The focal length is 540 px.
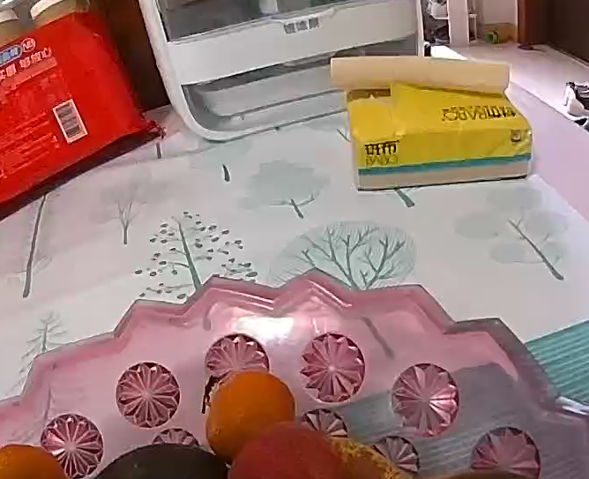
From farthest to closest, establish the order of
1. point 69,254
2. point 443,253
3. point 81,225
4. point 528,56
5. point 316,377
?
point 528,56, point 81,225, point 69,254, point 443,253, point 316,377

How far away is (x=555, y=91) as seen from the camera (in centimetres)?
229.2

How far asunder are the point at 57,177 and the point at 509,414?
1.684 feet

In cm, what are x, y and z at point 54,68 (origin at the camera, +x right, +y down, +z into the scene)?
(-23.9, -18.5, 49.4)

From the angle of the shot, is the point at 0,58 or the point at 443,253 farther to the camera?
the point at 0,58

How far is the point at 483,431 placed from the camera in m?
0.18

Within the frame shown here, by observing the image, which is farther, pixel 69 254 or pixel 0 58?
pixel 0 58

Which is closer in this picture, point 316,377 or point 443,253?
point 316,377

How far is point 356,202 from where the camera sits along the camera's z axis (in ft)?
1.31

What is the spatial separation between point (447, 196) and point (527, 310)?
12.5 cm

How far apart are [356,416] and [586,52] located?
10.031ft

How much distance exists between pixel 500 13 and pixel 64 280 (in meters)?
3.26

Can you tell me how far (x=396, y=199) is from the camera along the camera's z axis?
39.3 cm

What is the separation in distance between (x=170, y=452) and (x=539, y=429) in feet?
0.44

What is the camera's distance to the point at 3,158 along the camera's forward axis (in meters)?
0.48

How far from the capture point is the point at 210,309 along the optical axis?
23.6 centimetres

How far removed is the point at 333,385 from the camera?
22.3 cm

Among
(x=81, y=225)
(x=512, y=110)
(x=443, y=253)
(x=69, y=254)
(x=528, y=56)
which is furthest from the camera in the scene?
(x=528, y=56)

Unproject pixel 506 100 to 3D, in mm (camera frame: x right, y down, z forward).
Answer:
(162, -115, 391)

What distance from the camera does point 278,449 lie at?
0.14m

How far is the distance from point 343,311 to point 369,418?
46 mm

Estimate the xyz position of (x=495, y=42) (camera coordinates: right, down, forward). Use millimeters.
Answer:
(1179, -1239, 2961)

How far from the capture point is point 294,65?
1.600 feet
